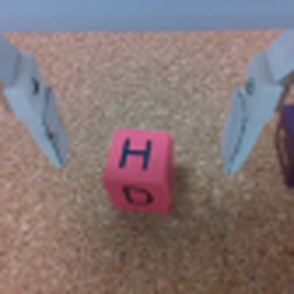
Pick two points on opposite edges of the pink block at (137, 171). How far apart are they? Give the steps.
Real span ≈ 3.7 cm
Endpoints: (106, 171), (173, 171)
Apparent span = 173 − 106 = 67 px
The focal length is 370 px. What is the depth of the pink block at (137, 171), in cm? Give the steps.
Depth = focal length × real span / apparent span = 370 × 3.7 / 67 = 20.4 cm
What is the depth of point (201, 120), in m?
0.267
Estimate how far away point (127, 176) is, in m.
0.198
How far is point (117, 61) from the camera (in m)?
0.315
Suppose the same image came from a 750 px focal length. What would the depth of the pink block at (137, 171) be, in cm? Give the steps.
Depth = focal length × real span / apparent span = 750 × 3.7 / 67 = 41.4 cm
